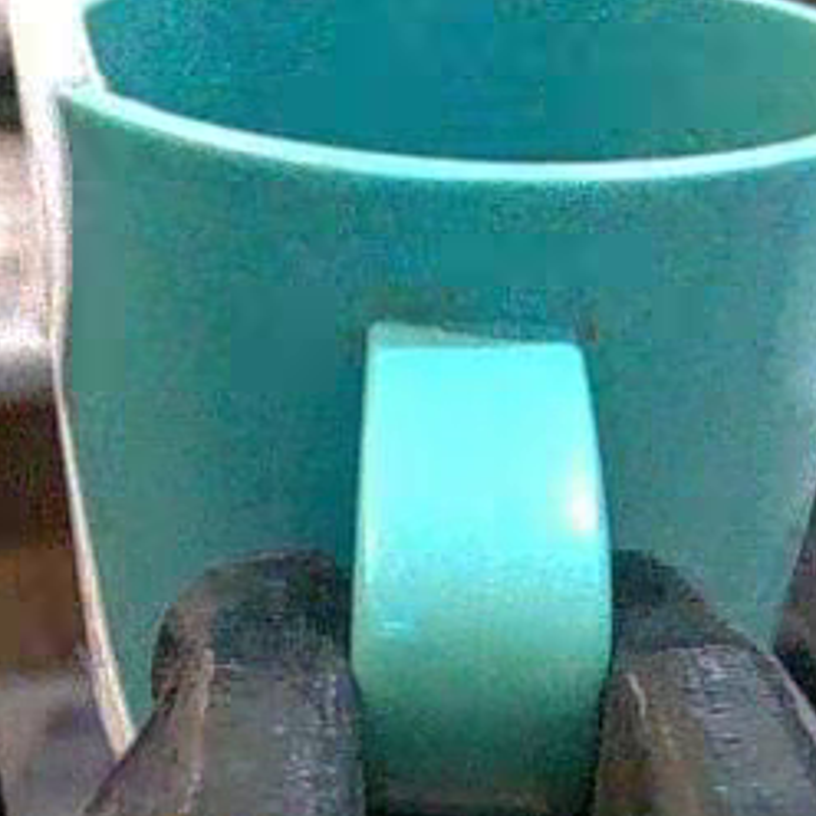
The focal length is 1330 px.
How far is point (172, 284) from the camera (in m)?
0.097
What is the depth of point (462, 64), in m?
0.155
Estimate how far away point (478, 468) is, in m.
0.080
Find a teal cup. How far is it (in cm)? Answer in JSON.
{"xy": [472, 261], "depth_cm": 8.7}
